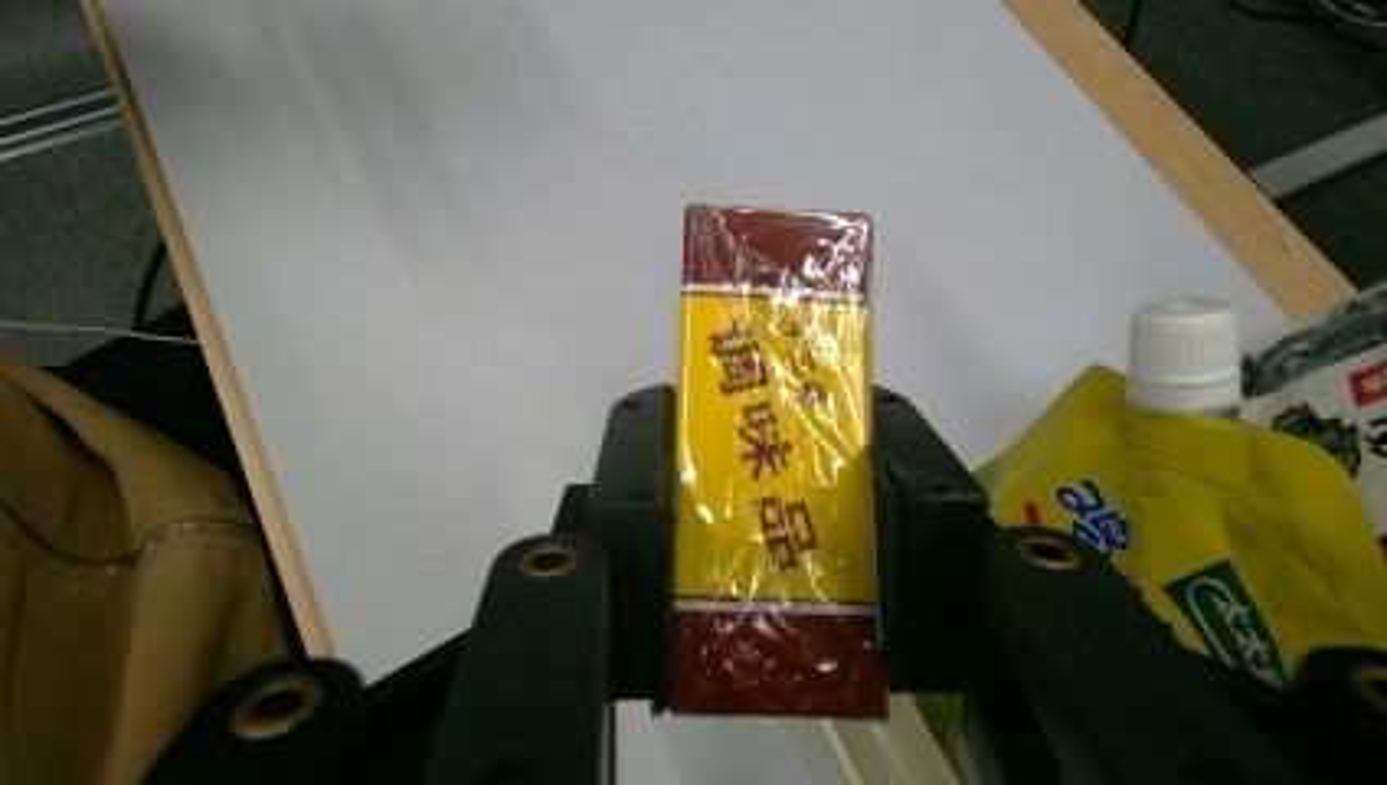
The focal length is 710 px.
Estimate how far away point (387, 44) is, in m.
0.42
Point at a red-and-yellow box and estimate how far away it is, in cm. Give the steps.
Pixel: (773, 462)
Edges: (778, 714), (789, 214)
Size in pixels = sqrt((789 - 778)^2 + (714 - 214)^2) = 500 px
Actual size ≈ 6.4 cm
Depth = focal length * actual size / size in pixels = 710 * 6.4 / 500 = 9.1 cm
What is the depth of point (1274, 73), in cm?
142.9
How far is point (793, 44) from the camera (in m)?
0.44
